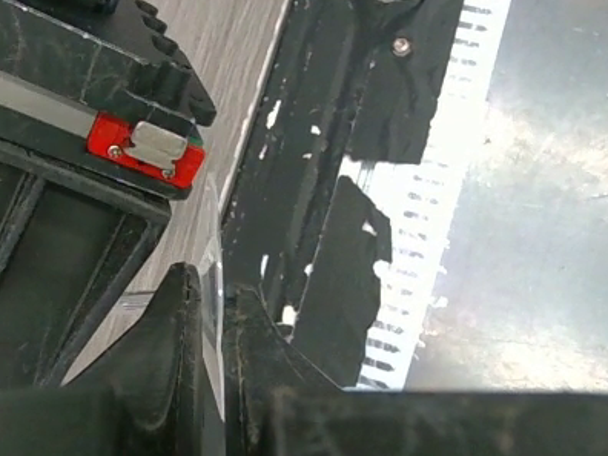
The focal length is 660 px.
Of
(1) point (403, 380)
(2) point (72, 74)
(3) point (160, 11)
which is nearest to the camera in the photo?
(2) point (72, 74)

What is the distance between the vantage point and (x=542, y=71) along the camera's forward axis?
0.402m

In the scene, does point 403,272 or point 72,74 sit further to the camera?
point 403,272

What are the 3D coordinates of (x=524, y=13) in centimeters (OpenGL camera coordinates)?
(13.0, 12.9, -40.9)

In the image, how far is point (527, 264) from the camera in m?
0.386

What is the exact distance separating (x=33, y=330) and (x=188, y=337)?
0.174ft

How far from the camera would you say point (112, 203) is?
4.50 inches

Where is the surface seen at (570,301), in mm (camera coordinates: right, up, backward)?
(144, -40, -380)

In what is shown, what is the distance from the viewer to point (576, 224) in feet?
1.267

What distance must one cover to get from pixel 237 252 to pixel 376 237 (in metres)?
0.085

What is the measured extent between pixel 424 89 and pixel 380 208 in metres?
0.077

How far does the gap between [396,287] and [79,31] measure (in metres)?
0.317

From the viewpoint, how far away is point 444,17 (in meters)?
0.413

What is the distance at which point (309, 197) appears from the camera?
1.341 feet

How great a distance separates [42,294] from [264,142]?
0.959 feet

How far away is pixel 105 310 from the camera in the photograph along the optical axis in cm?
13.6

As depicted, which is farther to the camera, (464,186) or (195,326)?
(464,186)

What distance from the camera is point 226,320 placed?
0.115 metres

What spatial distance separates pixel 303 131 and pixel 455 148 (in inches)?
3.59

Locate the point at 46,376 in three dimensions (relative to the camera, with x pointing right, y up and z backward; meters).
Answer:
(-0.058, -0.034, -0.146)

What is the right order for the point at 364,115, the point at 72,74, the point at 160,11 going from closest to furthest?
the point at 72,74, the point at 364,115, the point at 160,11

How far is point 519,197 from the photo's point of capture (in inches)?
15.45

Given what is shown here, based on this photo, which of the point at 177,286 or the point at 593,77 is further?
the point at 593,77
